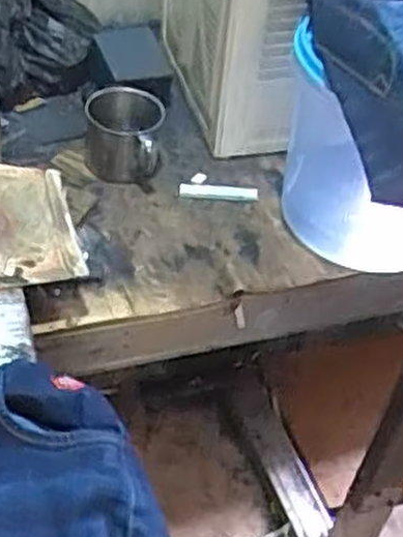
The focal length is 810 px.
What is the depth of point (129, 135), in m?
0.827
